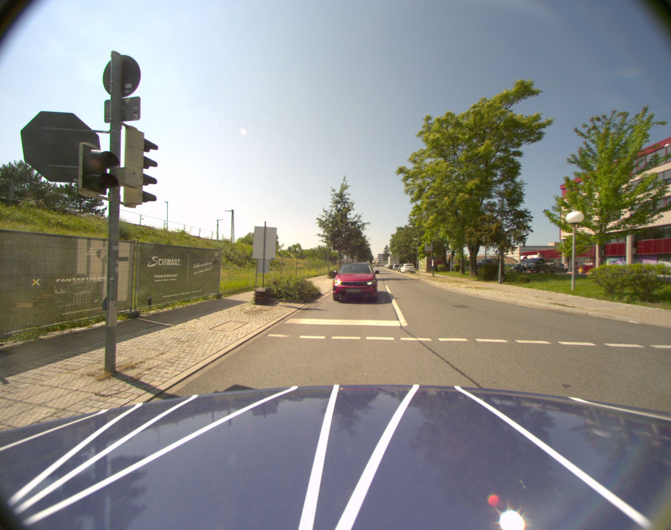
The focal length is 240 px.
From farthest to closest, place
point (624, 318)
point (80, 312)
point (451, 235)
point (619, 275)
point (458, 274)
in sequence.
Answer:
1. point (458, 274)
2. point (451, 235)
3. point (619, 275)
4. point (624, 318)
5. point (80, 312)

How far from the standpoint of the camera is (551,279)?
1498cm

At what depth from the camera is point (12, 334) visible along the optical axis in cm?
411

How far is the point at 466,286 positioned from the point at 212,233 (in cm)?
4115

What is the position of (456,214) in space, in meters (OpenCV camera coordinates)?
(10.76, -4.75, 21.17)

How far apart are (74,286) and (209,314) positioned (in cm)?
303

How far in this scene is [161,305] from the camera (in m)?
6.96

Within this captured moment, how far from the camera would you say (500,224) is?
15629 millimetres

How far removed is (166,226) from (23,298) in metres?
36.2

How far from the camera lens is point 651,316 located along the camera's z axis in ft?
20.9

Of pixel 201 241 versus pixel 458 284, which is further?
pixel 201 241

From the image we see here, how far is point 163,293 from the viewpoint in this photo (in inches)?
275

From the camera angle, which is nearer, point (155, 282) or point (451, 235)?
point (155, 282)

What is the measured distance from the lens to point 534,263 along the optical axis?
22.1m

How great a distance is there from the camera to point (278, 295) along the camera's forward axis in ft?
30.5

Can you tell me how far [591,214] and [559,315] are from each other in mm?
8277

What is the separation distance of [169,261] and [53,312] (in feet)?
8.98

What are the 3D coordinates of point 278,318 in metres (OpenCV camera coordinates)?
(-1.73, 1.53, 7.03)

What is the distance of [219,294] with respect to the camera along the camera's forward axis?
10349 mm

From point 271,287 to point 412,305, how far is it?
5.62 meters

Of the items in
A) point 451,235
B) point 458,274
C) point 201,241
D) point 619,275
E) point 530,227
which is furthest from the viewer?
point 201,241

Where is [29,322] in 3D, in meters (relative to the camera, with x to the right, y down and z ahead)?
(-5.61, 1.00, 4.31)

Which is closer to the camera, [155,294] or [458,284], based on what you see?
[155,294]
